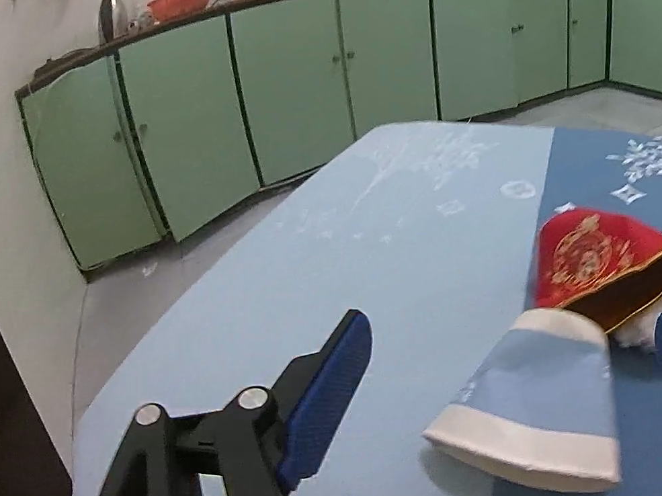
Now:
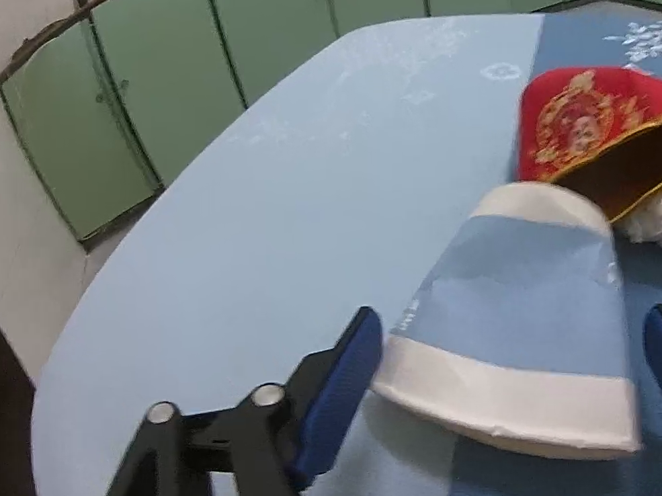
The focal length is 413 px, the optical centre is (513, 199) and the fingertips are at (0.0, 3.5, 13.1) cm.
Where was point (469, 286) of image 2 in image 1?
[511, 376]
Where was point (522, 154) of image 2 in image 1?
[541, 273]
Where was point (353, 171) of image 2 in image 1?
[396, 273]
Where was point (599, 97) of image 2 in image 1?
[602, 237]
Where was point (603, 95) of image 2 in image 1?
[605, 235]
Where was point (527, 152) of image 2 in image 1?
[545, 273]
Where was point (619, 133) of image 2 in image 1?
[615, 269]
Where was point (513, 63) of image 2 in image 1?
[528, 181]
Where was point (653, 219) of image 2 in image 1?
[636, 331]
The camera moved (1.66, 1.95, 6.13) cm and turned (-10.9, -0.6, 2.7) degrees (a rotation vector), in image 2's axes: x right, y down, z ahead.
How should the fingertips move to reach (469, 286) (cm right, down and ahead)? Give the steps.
Same point in image 1: (511, 376)
Lens distortion: small
Without the rotation = (511, 376) rotated by (10.9, 0.6, -2.7) degrees = (521, 289)
Parallax in x = 521 - 469 = 52 px
Pixels from centre = 521 - 513 = 8 px
Depth = (focal length * move right - pixels from centre * move ahead) / parallax = (413 * 1.66 - 8 * 6.13) / 52 = (685.58 - 49.04) / 52 = 636.54 / 52 = 12.2 cm
Right of the camera = (x - centre x) * depth / focal length = (469 - 513) * 12.2 / 413 = -1.3 cm
Down from the camera = (y - centre y) * depth / focal length = (286 - 199) * 12.2 / 413 = 2.6 cm
Offset = (right, down, depth) - fingertips = (-1.3, 2.6, 12.2) - (0.0, 3.5, 13.1) = (-1.3, -0.9, -0.9) cm
Would closing now pinch that exact spot? maybe
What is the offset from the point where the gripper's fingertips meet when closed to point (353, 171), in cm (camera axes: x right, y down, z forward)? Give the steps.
Same point in image 1: (396, 273)
Lens distortion: too large to triangulate
Estimated depth ≈ 23.2 cm
Right of the camera ≈ -9.5 cm
Down from the camera ≈ -1.7 cm
Offset = (right, down, depth) - fingertips = (-9.5, -1.7, 23.2) - (0.0, 3.5, 13.1) = (-9.5, -5.2, 10.1) cm
Would closing now pinch that exact spot? no
